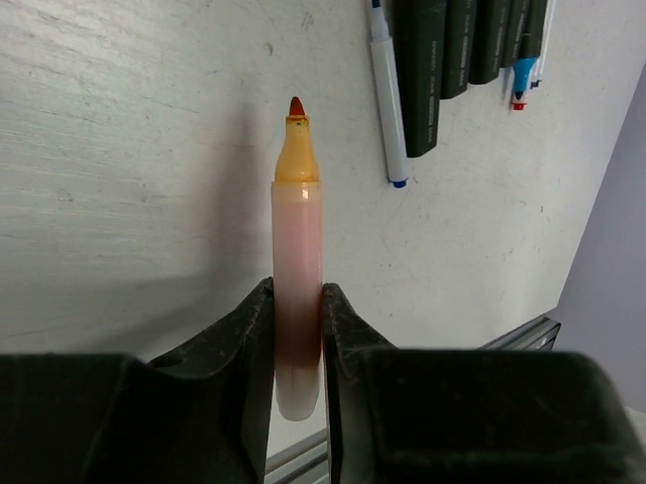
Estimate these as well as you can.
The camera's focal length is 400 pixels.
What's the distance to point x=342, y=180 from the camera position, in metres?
Looks like 0.181 m.

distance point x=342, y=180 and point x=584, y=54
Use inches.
I get 13.4 in.

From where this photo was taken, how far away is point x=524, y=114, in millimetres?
Its depth is about 308 mm.

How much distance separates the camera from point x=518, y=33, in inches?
It's roughly 9.1 in from the lens.

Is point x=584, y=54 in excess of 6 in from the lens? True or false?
True

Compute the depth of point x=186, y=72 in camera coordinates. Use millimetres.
Close to 117 mm.

